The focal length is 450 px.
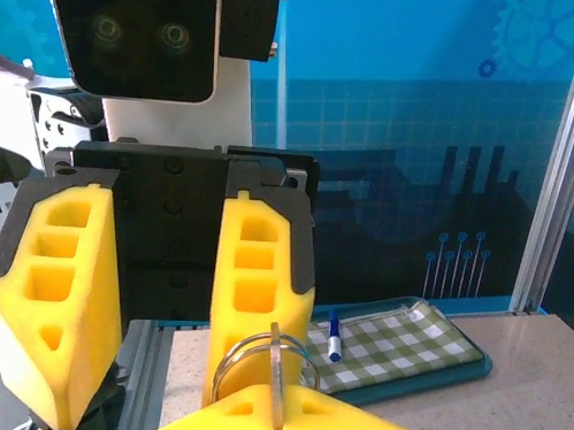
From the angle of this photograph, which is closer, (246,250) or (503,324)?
(246,250)

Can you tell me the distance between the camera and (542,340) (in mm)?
767

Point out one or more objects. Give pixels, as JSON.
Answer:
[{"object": "keys", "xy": [275, 365]}]

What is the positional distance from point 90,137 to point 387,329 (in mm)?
635

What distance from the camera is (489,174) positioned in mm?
808

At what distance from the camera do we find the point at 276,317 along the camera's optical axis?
107 mm

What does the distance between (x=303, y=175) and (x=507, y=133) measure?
730 millimetres

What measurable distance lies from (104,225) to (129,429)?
542mm

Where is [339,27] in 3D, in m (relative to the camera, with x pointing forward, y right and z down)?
(0.684, 0.078, -0.277)

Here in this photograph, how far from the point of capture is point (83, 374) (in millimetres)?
99

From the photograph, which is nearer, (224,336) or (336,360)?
(224,336)

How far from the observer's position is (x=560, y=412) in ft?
2.026

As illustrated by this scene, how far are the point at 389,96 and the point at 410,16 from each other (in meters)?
0.116

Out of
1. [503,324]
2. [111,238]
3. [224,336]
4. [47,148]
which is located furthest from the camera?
[503,324]

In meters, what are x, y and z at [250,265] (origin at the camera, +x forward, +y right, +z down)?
(0.121, -0.010, 0.014)

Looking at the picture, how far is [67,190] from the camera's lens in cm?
12.8

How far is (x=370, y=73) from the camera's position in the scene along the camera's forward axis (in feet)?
2.347

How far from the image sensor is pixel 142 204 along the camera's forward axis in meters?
0.151
